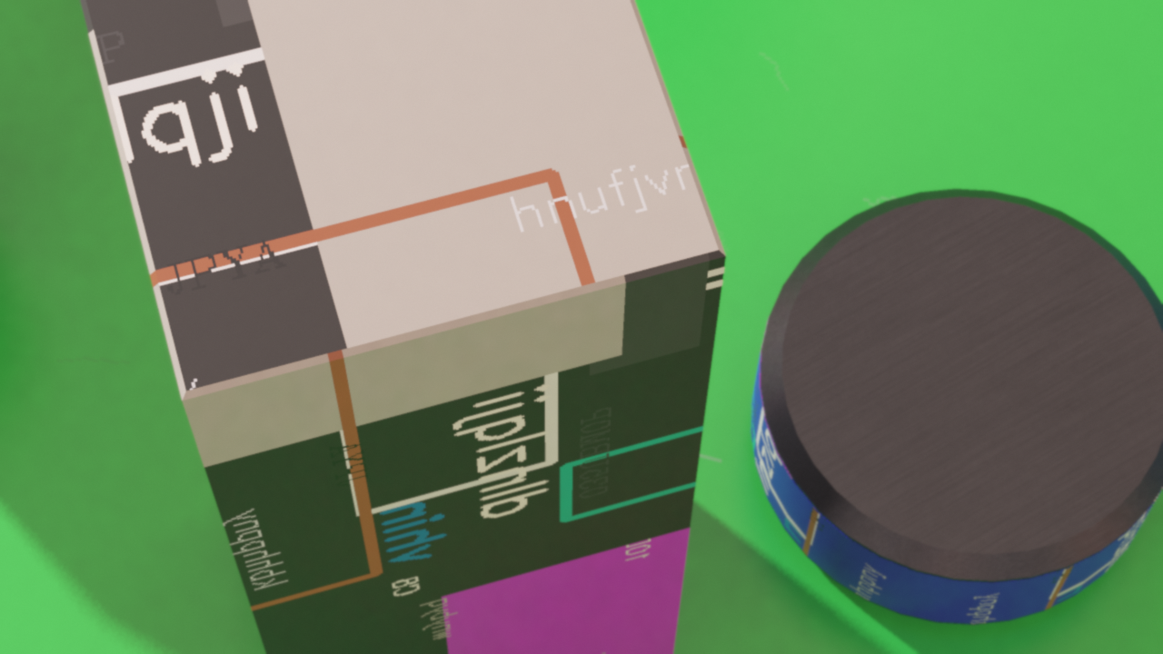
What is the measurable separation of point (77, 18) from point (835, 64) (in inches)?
6.71

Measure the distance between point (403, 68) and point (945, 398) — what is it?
0.20 metres

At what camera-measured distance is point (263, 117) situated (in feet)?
1.15

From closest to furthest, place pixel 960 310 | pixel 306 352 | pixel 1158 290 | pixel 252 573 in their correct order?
pixel 306 352
pixel 252 573
pixel 960 310
pixel 1158 290

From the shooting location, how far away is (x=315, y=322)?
338mm

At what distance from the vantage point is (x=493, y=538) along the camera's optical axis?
41.2cm

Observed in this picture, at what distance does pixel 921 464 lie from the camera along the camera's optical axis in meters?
0.51

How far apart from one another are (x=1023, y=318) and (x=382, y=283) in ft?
0.71

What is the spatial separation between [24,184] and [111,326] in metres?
0.04

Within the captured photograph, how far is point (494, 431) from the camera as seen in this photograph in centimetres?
37.3

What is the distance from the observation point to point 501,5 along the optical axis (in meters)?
0.36

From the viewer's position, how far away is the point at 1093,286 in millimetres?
528

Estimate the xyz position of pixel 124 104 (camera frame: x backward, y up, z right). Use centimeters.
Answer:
(-35.1, 3.0, -6.1)

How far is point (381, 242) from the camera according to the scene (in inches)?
13.48

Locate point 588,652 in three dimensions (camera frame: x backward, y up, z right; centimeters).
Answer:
(-48.2, -6.0, 0.1)

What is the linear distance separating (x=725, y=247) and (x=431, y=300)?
0.24 m

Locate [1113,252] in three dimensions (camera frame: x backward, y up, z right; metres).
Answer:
(-0.533, 0.015, 0.108)

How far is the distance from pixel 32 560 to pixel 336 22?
21.8 centimetres

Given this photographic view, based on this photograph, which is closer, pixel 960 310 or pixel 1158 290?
pixel 960 310

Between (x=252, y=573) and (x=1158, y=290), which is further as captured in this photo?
(x=1158, y=290)

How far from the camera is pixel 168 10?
1.170 feet

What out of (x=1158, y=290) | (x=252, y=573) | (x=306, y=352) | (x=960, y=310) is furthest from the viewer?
(x=1158, y=290)

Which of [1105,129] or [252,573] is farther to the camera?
[1105,129]
